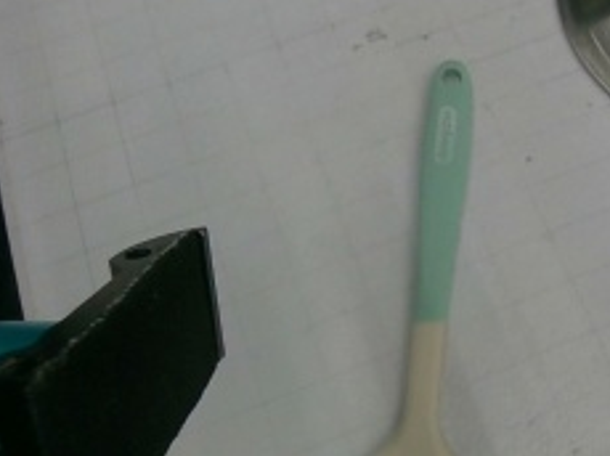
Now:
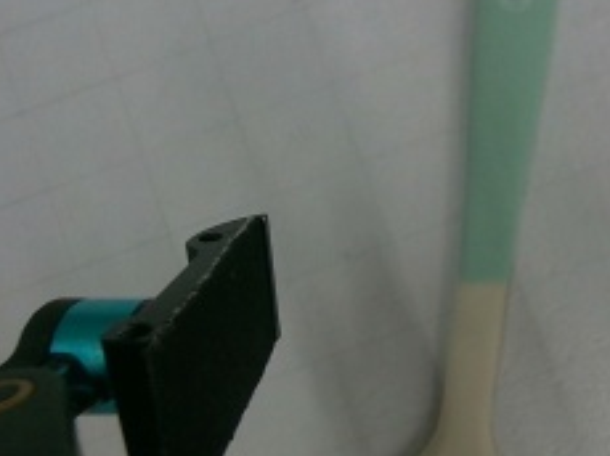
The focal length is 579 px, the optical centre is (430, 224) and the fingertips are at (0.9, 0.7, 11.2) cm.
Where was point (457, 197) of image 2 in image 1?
[413, 271]
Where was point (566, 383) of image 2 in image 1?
[485, 389]
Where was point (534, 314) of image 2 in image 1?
[462, 345]
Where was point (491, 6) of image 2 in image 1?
[430, 162]
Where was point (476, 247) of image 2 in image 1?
[425, 300]
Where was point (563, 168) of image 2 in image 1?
[477, 254]
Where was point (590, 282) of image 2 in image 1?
[497, 323]
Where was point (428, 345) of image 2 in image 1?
[396, 366]
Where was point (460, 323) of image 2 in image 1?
[416, 349]
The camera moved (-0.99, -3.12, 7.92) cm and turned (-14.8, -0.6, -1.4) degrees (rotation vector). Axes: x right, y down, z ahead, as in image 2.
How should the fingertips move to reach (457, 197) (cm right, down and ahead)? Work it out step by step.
Same point in image 1: (413, 271)
Lens distortion: small
Corrected for the turn = (413, 271) rotated by (14.8, 0.6, 1.4) degrees = (420, 120)
Parallax in y = 120 - 197 = -77 px
Pixels from centre = 120 - 224 = -104 px
Depth = (focal length * move down - pixels from centre * move ahead) / parallax = (579 * (-3.12) - (-104) * 7.92) / (-77) = (-1806.48 - (-823.68)) / (-77) = -982.8 / (-77) = 12.8 cm
Right of the camera = (x - centre x) * depth / focal length = (457 - 430) * 12.8 / 579 = 0.6 cm
Down from the camera = (y - centre y) * depth / focal length = (197 - 224) * 12.8 / 579 = -0.6 cm
Offset = (right, down, depth) - fingertips = (0.6, -0.6, 12.8) - (0.9, 0.7, 11.2) = (-0.3, -1.3, 1.6) cm
Between the fingers? no
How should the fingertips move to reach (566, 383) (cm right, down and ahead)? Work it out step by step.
Same point in image 1: (485, 389)
Lens distortion: small
Corrected for the turn = (485, 389) rotated by (14.8, 0.6, 1.4) degrees = (487, 237)
Parallax in y = 237 - 383 = -146 px
Pixels from centre = 237 - 224 = 13 px
Depth = (focal length * move down - pixels from centre * move ahead) / parallax = (579 * (-3.12) - 13 * 7.92) / (-146) = (-1806.48 - 102.96) / (-146) = -1909.44 / (-146) = 13.1 cm
Right of the camera = (x - centre x) * depth / focal length = (566 - 430) * 13.1 / 579 = 3.1 cm
Down from the camera = (y - centre y) * depth / focal length = (383 - 224) * 13.1 / 579 = 3.6 cm
Offset = (right, down, depth) - fingertips = (3.1, 3.6, 13.1) - (0.9, 0.7, 11.2) = (2.2, 2.9, 1.9) cm
Between the fingers? no
